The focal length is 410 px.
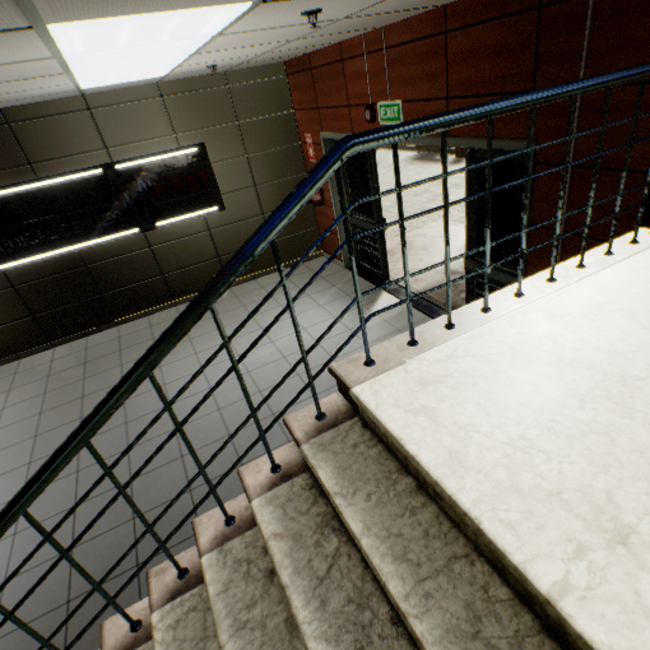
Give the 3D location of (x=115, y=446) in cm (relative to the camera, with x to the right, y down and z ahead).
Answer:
(-227, 134, 455)

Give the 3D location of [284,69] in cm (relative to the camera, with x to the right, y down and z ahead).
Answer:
(-62, -412, 697)

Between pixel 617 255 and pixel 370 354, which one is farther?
pixel 617 255

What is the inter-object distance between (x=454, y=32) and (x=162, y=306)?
602 cm

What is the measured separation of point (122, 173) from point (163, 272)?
5.26 feet

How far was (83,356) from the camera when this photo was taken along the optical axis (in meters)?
6.61

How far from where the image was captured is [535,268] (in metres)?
3.63

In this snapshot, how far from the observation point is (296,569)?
150 cm

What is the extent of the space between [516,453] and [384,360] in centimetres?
77

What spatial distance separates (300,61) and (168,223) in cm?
323

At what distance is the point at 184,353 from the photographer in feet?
19.9

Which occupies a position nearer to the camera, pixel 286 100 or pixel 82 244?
pixel 82 244

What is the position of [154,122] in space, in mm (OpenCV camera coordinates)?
(-2520, -3001, 6528)

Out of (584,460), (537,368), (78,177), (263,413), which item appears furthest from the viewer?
(78,177)

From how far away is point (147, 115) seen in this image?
6456mm

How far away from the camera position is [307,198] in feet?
4.91

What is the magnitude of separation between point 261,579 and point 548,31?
149 inches

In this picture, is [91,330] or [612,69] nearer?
[612,69]

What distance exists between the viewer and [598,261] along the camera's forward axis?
2.39 m

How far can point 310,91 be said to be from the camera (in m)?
6.46

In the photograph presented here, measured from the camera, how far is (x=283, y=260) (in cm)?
818

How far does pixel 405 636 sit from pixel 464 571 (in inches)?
11.4

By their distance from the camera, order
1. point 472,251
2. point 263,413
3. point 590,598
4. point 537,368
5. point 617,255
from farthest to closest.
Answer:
point 263,413, point 617,255, point 472,251, point 537,368, point 590,598
